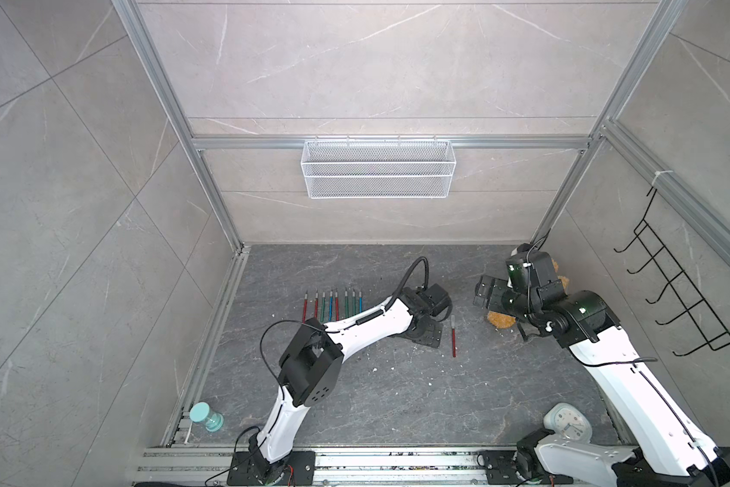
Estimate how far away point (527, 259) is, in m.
0.51
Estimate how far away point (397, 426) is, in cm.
81.5
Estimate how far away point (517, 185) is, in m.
1.07
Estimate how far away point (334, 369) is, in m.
0.50
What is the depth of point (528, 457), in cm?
65.6
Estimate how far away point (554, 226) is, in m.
1.18
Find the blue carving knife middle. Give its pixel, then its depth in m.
(331, 302), 1.059 m
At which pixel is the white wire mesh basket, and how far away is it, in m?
(329, 172), 0.902 m
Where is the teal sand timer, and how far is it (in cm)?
(201, 412), 74.8 cm
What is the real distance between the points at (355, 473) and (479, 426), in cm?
33.7
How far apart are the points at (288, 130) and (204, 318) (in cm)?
67.3
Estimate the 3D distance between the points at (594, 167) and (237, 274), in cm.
125.9
